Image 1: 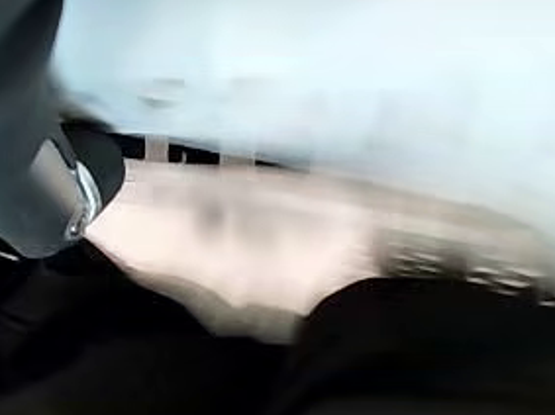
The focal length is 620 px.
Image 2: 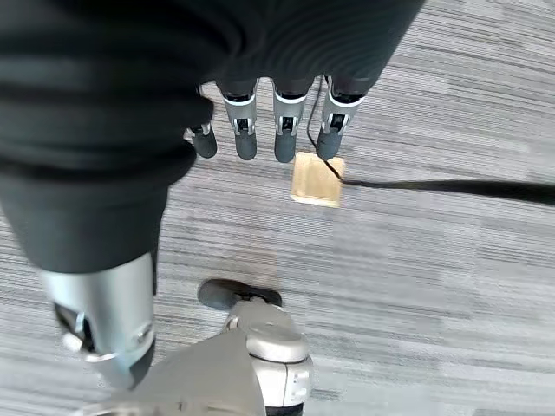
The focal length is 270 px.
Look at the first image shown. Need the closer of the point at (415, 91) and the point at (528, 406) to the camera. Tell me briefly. The point at (415, 91).
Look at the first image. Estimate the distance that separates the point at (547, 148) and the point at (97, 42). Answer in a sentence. That's roughly 61 mm.
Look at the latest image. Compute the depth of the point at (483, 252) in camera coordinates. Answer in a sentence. It's about 604 mm away.
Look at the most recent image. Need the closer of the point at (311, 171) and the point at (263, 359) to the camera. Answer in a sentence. The closer one is the point at (263, 359).
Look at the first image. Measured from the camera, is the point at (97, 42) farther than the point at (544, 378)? no
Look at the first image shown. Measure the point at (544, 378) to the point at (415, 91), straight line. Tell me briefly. Somewhere around 56 mm.
